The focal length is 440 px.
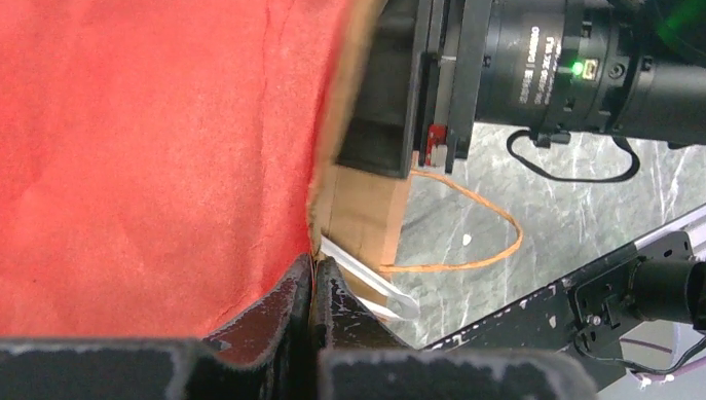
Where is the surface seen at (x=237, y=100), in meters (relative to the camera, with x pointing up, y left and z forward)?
(0.062, 0.072, 0.276)

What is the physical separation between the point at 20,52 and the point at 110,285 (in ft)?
0.481

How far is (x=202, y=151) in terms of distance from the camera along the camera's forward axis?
0.275 m

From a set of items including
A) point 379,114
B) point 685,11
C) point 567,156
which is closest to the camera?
point 685,11

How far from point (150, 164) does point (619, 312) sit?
0.466 meters

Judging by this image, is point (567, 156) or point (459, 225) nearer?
point (459, 225)

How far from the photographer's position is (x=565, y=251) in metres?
0.457

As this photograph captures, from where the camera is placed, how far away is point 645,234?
51.1 centimetres

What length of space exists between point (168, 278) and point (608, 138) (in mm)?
473

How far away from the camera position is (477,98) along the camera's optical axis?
0.193 metres

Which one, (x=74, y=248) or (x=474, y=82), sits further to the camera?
(x=74, y=248)

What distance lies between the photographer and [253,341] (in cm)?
7.6

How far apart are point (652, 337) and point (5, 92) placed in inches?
24.38

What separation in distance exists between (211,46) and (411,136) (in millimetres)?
157

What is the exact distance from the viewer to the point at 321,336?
81 mm

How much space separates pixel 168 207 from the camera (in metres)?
0.272

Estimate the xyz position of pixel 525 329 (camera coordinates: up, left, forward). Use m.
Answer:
(-0.123, -0.164, 0.423)

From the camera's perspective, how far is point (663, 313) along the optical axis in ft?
1.445

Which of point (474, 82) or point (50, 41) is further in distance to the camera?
point (50, 41)

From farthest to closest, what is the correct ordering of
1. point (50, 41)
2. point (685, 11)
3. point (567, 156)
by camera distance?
point (567, 156), point (50, 41), point (685, 11)

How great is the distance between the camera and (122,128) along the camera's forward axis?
0.880ft

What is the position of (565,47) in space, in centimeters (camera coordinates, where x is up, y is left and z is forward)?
(6.0, -8.3, 17.7)

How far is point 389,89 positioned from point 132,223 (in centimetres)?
18.1
